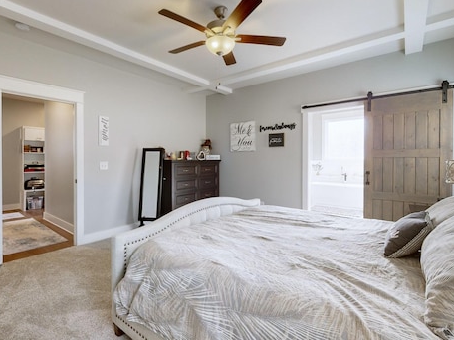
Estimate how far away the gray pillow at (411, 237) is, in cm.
143.8
